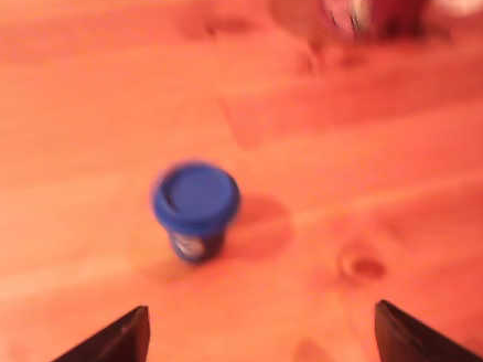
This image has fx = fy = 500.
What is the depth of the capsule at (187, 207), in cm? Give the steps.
Real size ~ 3.3 cm
Edges: (153, 192), (228, 225)
Size in the image = sqrt((228 - 153)**2 + (225 - 192)**2) = 82 px
Distance from the camera = focal length * real size / size in the image = 500 * 3.3 / 82 = 20.1 cm
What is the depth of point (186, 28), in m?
0.324
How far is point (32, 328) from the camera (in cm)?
20.8
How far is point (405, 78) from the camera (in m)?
0.309
